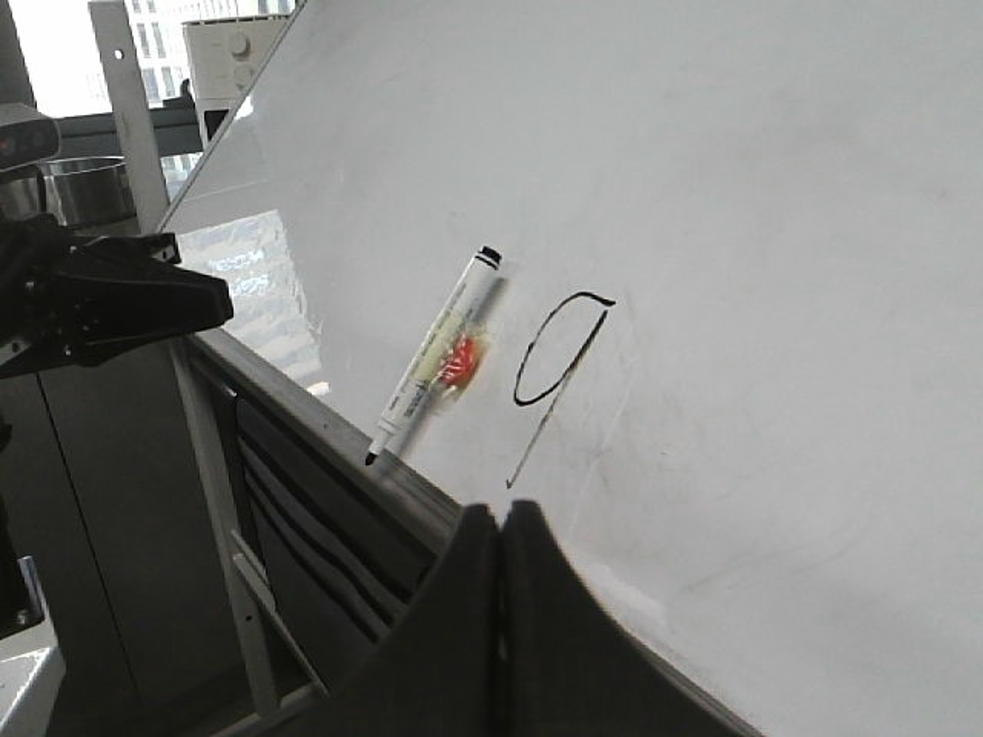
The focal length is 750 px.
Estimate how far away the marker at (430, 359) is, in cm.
41.6
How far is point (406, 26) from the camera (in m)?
0.680
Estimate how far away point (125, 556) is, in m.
1.144
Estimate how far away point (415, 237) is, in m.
0.520
